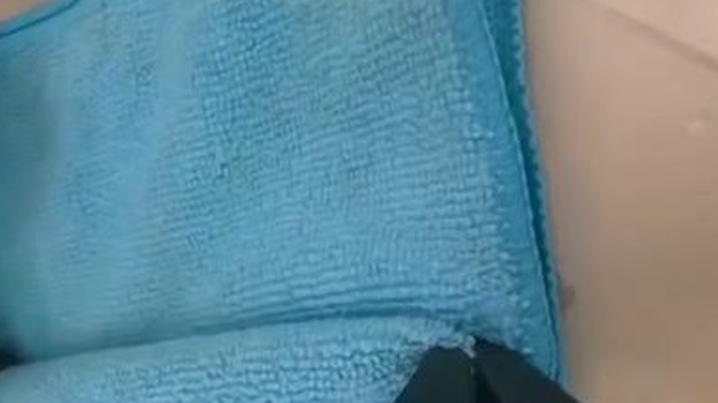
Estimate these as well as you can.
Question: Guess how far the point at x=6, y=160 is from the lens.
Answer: ~182 mm

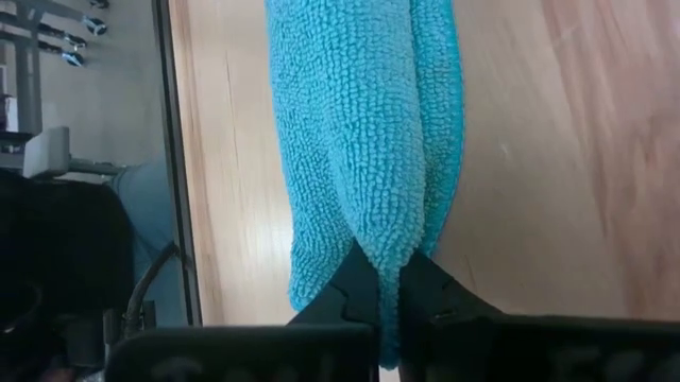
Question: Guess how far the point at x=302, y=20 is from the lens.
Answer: ~108 mm

